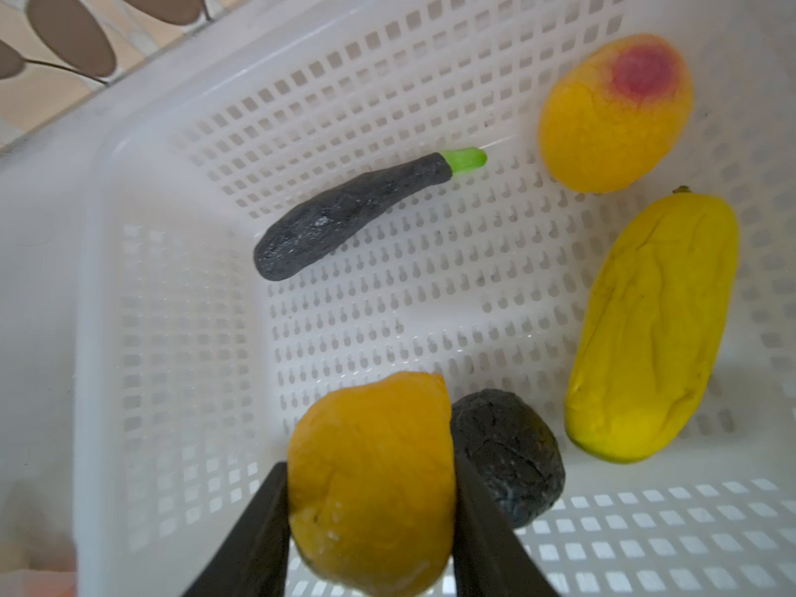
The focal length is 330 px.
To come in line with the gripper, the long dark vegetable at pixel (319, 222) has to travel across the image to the right.
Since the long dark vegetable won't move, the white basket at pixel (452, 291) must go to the left in the image to meet it.
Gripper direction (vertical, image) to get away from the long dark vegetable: down.
